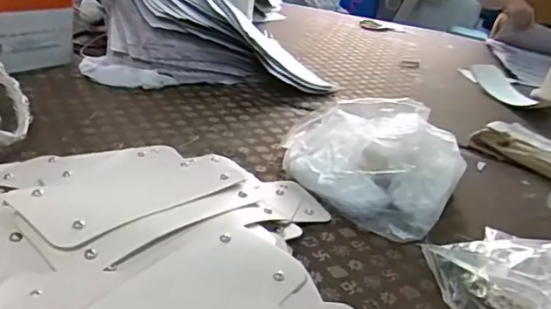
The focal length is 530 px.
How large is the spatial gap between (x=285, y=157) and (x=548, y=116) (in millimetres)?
856

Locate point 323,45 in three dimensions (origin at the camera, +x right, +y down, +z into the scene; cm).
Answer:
(14.4, -33.0, 159.7)

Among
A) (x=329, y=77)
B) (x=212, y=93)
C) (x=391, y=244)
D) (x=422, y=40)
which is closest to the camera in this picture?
(x=391, y=244)

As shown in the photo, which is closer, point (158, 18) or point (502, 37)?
point (158, 18)

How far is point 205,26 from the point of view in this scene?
3.705 feet

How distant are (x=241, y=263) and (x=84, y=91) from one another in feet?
1.971

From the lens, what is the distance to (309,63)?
4.669ft

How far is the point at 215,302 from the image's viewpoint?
52.0cm

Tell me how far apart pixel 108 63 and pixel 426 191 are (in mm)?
706

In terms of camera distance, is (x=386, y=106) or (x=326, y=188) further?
(x=386, y=106)

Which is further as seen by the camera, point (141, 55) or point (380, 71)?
point (380, 71)

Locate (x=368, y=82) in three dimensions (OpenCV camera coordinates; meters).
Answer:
(0.242, -0.187, 1.370)

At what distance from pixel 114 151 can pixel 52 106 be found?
0.654 ft

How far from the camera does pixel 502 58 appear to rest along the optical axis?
1.695m

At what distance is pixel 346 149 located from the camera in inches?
32.68

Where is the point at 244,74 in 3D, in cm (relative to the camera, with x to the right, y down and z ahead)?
(-7.1, -18.3, 120.5)

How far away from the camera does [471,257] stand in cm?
67.3

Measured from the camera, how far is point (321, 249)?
0.704 metres

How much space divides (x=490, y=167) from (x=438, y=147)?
0.702ft

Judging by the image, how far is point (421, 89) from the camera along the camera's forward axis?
1.369 metres

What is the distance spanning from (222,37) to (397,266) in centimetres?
67.1

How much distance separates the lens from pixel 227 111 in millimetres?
1040

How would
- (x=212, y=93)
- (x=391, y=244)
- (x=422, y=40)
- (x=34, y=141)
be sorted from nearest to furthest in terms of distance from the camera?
(x=391, y=244) → (x=34, y=141) → (x=212, y=93) → (x=422, y=40)
